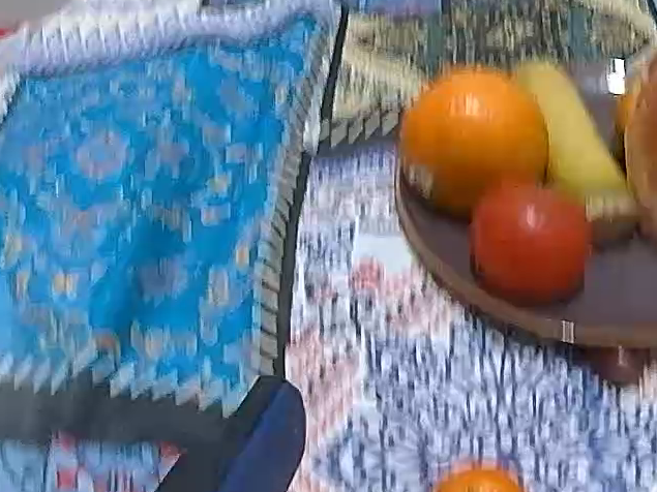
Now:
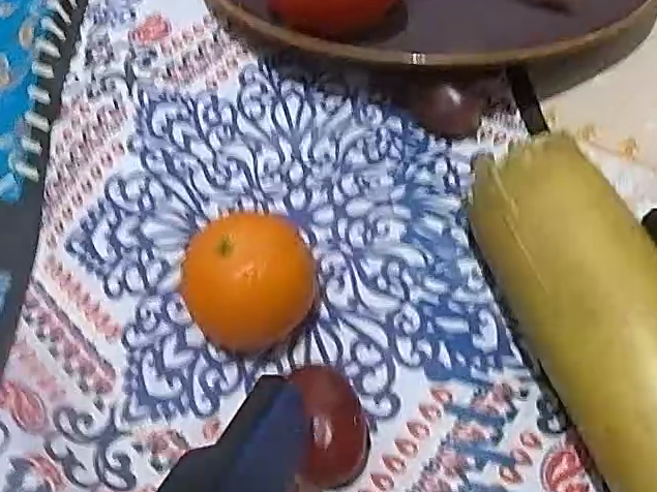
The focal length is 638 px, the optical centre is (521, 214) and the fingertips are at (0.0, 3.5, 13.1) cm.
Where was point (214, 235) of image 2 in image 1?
[460, 483]
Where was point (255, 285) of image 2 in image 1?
out of view
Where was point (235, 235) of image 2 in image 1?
[478, 486]
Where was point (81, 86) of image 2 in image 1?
[307, 322]
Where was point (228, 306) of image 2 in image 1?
out of view
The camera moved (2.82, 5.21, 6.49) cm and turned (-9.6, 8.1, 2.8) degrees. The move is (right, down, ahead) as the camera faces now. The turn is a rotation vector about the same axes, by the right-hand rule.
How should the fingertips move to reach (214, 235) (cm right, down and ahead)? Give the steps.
Match in image 1: (460, 483)
Lens distortion: too large to triangulate
Depth by eye ~ 13.9 cm
Right of the camera ~ -7.3 cm
Down from the camera ~ 0.5 cm
From the fingertips = (right, down, depth) - fingertips = (-7.3, 0.5, 13.9) - (0.0, 3.5, 13.1) = (-7.3, -3.0, 0.8) cm
Between the fingers? no
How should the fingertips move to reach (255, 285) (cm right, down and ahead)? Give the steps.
Match in image 1: out of view, so can't triangulate
Depth by eye ~ 13.6 cm
Right of the camera ~ -6.1 cm
Down from the camera ~ 1.6 cm
From the fingertips = (right, down, depth) - fingertips = (-6.1, 1.6, 13.6) - (0.0, 3.5, 13.1) = (-6.1, -1.9, 0.5) cm
Between the fingers? no
